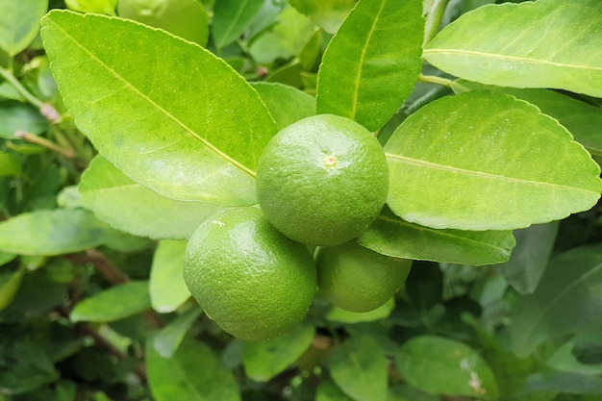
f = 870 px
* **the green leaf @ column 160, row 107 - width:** 0.049 meters
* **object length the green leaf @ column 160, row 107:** 0.089 meters
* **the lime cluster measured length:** 0.081 meters
